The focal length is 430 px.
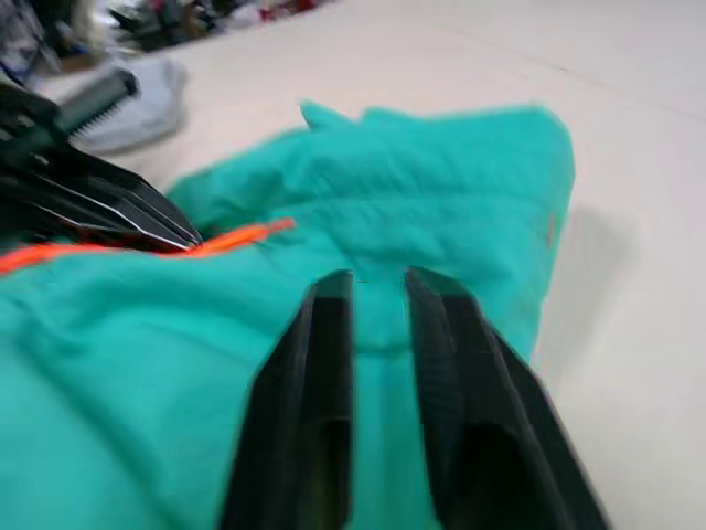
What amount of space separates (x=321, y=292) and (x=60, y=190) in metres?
0.144

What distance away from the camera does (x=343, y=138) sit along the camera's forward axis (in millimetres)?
147

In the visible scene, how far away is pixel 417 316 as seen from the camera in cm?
8.4

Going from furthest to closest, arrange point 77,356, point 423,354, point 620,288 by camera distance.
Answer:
1. point 620,288
2. point 77,356
3. point 423,354

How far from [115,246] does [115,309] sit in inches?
2.13

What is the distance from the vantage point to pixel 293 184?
0.501 ft

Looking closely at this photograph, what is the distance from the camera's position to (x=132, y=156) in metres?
0.328

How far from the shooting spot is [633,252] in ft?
0.542

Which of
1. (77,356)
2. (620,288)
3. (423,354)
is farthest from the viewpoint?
(620,288)

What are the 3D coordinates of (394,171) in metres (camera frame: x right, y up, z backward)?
(0.013, 0.028, -0.136)

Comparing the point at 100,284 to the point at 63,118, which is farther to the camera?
the point at 63,118

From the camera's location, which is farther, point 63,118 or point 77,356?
point 63,118

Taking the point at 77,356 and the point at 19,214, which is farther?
the point at 19,214

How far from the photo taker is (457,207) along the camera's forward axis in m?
0.128

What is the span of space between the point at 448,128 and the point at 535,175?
0.101 feet

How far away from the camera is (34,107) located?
165 mm

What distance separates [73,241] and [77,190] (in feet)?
0.066

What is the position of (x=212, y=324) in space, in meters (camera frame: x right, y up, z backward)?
(-0.041, -0.018, -0.126)

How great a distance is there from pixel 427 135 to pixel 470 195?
0.083 ft

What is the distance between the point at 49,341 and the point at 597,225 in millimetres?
198

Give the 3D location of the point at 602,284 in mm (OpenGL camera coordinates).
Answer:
(91, -9, -156)

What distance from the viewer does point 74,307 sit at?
0.121m

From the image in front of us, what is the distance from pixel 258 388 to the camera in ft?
0.216
